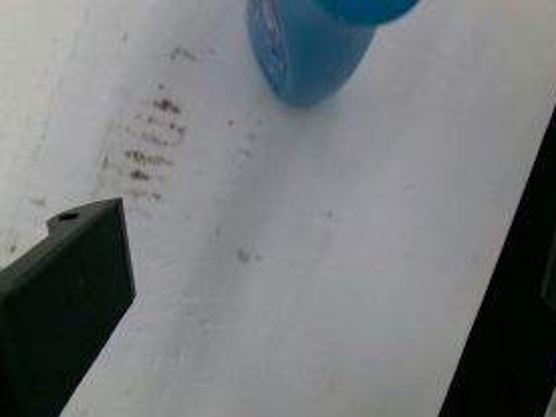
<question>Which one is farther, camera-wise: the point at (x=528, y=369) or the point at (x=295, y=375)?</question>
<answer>the point at (x=528, y=369)</answer>
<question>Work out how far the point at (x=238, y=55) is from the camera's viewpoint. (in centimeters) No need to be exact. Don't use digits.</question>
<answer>twenty-seven centimetres</answer>
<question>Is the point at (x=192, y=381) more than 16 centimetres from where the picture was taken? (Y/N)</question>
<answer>Y</answer>
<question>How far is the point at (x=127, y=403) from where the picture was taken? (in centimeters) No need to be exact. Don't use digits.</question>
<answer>twenty-eight centimetres</answer>
